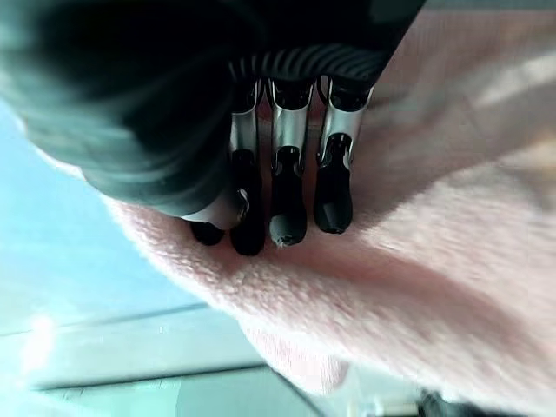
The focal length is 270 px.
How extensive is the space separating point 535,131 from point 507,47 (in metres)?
0.04

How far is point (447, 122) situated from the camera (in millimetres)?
136

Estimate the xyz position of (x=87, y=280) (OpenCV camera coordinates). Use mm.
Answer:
(-223, 74, 354)

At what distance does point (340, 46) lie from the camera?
82 millimetres

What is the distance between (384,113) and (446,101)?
3.1 centimetres

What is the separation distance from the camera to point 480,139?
13.3 cm

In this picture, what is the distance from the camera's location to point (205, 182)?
7.2cm

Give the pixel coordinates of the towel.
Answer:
[416, 277]

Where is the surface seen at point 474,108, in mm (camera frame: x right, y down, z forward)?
(104, -56, 136)

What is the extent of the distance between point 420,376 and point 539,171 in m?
0.11

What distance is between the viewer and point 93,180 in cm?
7.5

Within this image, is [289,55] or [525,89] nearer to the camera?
[289,55]

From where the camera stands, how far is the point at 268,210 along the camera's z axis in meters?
0.11

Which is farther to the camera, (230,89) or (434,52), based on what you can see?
(434,52)

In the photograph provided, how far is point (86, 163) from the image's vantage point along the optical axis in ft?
0.23

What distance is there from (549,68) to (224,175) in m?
0.14

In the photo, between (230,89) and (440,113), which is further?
(440,113)

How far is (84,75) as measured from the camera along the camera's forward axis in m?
0.05
